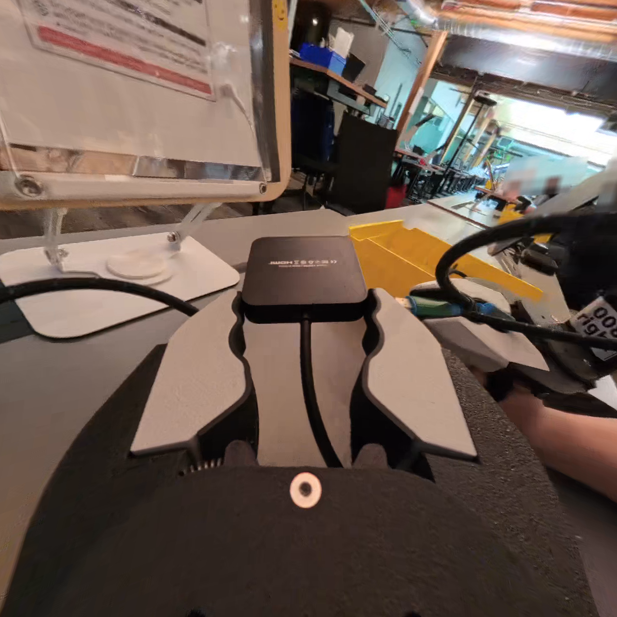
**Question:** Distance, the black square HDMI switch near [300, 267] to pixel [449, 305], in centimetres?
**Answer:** 10.4 centimetres

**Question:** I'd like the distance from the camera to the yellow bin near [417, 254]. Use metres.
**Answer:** 0.537 metres

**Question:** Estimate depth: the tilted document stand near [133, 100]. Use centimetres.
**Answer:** 19.4 centimetres

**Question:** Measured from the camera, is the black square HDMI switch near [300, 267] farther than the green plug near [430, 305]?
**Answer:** No

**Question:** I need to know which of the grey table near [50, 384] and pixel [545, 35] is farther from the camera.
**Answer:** Pixel [545, 35]

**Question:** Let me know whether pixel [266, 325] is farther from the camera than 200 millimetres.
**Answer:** Yes

